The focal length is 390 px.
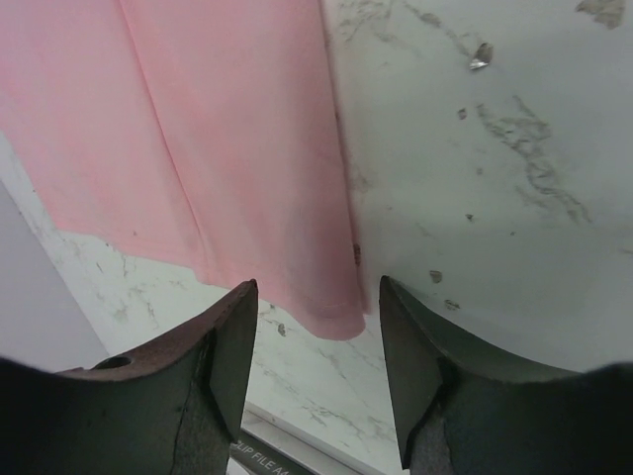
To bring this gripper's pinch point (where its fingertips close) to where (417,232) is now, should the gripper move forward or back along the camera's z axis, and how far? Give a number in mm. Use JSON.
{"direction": "back", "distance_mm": 19}

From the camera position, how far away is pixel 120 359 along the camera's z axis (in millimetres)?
76

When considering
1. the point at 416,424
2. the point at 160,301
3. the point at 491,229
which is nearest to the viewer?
the point at 416,424

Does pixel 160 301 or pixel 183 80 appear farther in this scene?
pixel 160 301

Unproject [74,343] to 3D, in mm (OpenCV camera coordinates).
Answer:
(-337, 143, 523)

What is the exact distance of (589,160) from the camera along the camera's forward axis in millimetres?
90

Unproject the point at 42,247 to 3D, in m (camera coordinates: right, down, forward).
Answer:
(-0.353, 0.011, 0.483)

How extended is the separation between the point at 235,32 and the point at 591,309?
142 mm

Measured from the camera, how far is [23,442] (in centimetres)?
3.7

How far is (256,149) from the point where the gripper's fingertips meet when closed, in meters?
0.060

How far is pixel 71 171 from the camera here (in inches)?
11.58

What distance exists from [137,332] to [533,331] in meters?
0.392

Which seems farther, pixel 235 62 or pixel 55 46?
pixel 55 46

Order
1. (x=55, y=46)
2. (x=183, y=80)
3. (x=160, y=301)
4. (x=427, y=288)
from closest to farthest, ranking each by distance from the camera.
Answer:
1. (x=427, y=288)
2. (x=183, y=80)
3. (x=55, y=46)
4. (x=160, y=301)

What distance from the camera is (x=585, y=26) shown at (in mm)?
79

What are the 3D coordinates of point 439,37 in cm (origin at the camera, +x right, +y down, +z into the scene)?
(3.0, -5.1, 9.7)

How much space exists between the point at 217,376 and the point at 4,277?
0.511 m

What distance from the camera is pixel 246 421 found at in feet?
0.993

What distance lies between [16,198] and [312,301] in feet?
1.465

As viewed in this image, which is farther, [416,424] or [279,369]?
[279,369]

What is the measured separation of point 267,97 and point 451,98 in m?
0.067

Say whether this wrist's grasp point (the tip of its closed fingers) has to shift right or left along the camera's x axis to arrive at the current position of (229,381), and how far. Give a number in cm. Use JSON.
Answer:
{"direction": "left", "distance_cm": 2.3}

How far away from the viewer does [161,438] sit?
62mm

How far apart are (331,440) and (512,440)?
22.3 centimetres

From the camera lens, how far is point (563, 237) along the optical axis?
102mm

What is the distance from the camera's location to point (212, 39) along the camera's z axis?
143 millimetres

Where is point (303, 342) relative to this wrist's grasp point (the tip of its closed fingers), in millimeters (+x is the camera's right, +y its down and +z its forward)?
(-9, 38, 62)
